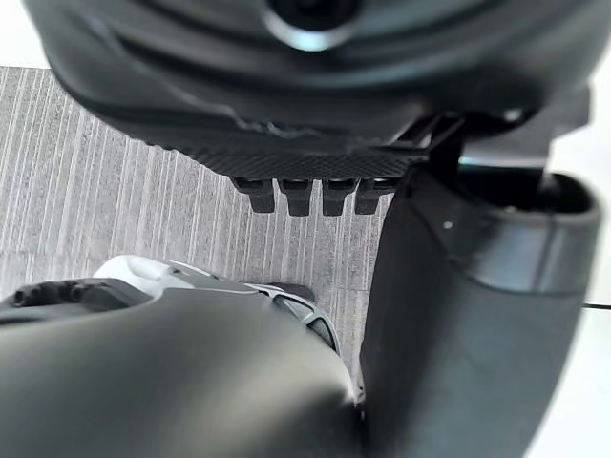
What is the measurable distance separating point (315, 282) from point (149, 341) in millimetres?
532

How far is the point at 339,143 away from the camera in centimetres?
5.8

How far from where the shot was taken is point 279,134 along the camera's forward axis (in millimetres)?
55

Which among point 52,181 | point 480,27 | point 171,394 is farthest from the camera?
point 52,181

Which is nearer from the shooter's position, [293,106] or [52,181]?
[293,106]

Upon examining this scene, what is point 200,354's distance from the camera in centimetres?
7.5

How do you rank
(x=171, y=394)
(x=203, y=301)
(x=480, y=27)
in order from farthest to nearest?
(x=203, y=301)
(x=171, y=394)
(x=480, y=27)

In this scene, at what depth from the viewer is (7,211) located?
562mm

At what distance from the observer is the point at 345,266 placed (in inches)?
23.83

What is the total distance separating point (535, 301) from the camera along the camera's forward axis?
0.131 feet

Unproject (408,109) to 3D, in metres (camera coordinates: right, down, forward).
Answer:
(0.015, -0.022, 0.047)

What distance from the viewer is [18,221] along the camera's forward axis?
56.2 cm

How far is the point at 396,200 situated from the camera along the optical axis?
6.1 cm

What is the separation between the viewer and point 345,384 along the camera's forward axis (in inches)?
3.63

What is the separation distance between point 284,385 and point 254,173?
61 millimetres

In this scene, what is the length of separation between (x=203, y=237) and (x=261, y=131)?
57.8 cm

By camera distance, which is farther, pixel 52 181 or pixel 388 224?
pixel 52 181

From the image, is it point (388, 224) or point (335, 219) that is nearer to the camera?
point (388, 224)

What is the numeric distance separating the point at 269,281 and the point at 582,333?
0.484m

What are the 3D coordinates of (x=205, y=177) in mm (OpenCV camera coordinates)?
(-240, -141, 602)

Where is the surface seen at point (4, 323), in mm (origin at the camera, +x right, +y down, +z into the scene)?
(-105, 27, 92)

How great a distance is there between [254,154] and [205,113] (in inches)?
0.77

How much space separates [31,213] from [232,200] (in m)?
0.401
